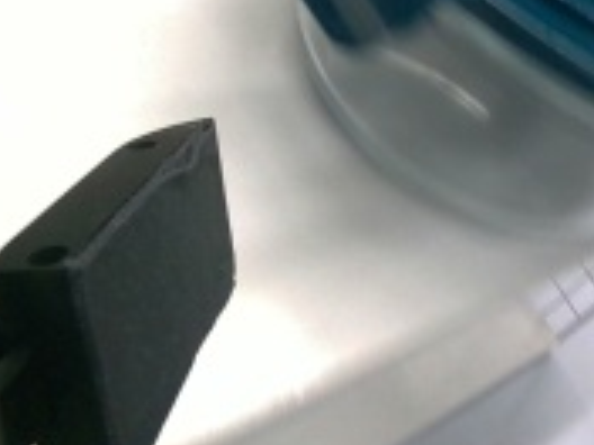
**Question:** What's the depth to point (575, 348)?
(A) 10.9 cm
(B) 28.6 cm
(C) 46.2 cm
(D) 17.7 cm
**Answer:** C

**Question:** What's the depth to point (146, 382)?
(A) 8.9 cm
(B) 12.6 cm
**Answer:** A

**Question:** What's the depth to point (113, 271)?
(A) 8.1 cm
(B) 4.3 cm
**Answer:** A

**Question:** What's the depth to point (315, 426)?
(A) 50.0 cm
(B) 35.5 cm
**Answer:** B

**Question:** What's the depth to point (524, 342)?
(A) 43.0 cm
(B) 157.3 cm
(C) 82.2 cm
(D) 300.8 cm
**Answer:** A

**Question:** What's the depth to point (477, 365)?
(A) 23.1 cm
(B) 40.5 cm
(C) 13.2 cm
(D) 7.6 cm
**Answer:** B

